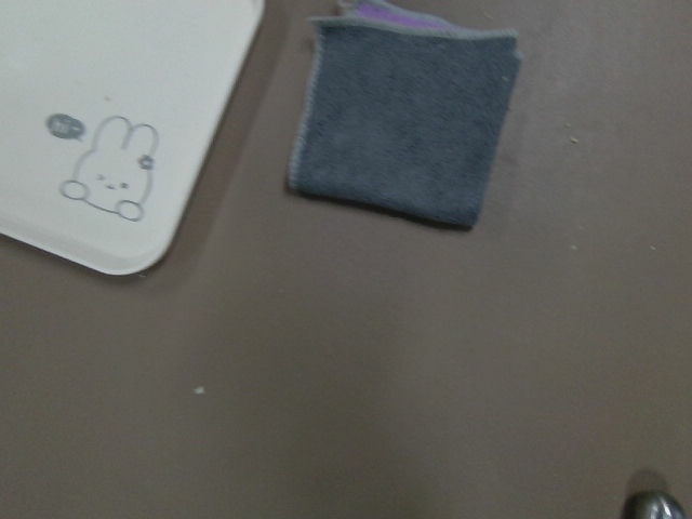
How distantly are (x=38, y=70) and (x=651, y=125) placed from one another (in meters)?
0.40

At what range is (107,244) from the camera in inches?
12.84

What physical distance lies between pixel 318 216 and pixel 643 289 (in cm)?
20.3

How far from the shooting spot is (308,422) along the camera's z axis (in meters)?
0.31

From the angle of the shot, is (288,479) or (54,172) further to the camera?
(54,172)

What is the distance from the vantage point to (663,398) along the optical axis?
29.5 centimetres

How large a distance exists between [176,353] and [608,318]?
0.879 feet

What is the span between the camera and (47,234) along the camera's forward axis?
329mm

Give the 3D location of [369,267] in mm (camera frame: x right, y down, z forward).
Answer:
(14, 6, 315)

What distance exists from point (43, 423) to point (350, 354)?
0.670 feet

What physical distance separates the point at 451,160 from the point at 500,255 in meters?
0.07

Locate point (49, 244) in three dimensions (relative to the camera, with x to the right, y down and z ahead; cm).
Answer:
(-19.5, -0.9, 32.6)

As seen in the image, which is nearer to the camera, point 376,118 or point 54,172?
point 376,118

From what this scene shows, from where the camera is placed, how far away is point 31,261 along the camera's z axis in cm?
33.2

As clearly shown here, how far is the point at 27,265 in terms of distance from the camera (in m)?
0.33

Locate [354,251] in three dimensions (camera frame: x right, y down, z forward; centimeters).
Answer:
(0.4, -0.4, 31.6)

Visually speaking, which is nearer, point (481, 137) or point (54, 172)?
point (481, 137)

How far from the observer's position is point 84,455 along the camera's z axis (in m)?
0.32

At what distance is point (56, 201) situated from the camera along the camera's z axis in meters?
0.33

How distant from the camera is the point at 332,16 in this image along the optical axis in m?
0.33

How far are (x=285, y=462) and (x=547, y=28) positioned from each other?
31.9 cm
